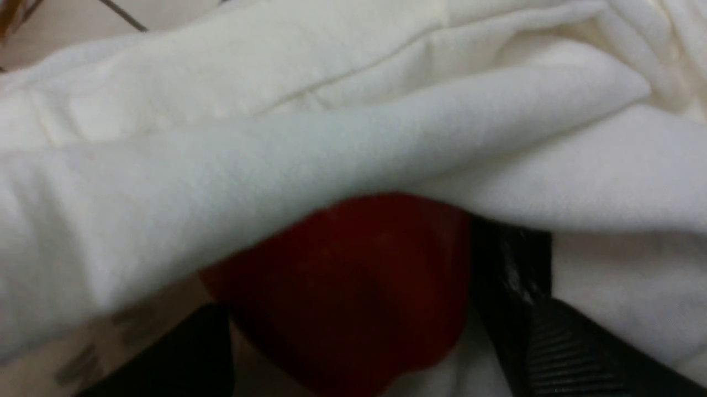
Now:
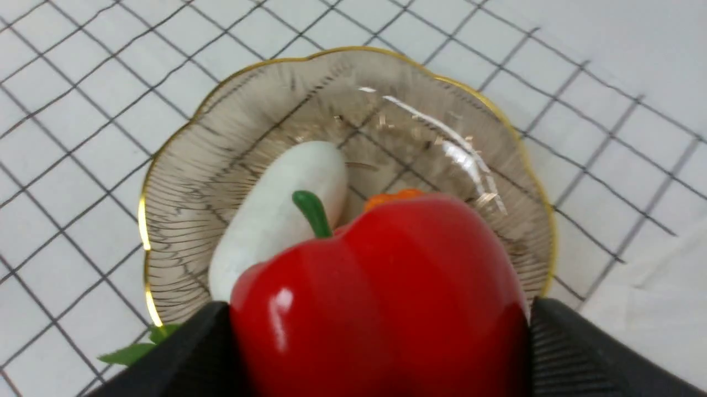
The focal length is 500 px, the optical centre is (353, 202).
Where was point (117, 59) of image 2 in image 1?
out of view
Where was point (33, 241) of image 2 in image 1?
out of view
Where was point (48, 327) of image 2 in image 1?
out of view
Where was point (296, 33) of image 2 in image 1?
out of view
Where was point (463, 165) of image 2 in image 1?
out of view
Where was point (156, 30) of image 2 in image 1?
out of view
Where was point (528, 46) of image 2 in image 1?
out of view
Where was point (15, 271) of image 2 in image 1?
out of view
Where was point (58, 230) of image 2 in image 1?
out of view
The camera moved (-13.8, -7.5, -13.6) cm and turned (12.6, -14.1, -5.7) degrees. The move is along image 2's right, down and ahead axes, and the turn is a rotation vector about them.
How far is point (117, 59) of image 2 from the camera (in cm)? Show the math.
In image 1: out of view, so can't triangulate
Estimated depth ~ 34.3 cm
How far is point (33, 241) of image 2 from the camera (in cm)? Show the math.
In image 1: out of view, so can't triangulate
Estimated depth ~ 29.0 cm
